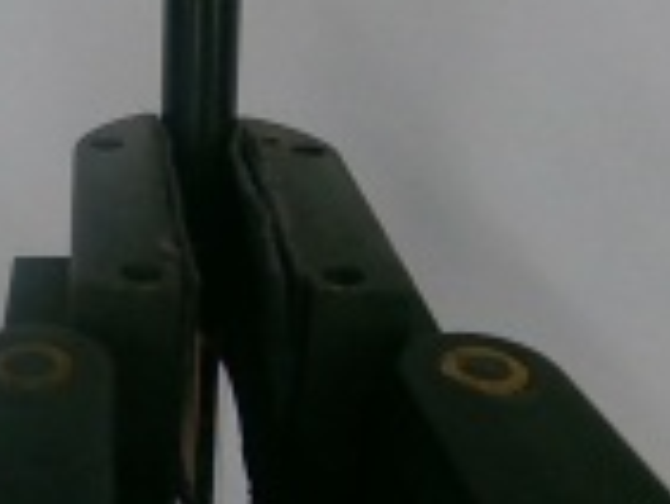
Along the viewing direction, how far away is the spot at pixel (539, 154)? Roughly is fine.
0.17 m.
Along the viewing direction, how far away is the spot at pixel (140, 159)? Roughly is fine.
0.09 m.
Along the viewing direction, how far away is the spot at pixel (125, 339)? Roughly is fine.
0.07 m.
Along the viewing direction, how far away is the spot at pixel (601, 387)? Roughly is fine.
0.18 m.
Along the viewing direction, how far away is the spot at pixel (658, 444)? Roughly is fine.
0.18 m.
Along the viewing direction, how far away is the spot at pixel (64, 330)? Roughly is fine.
0.07 m.
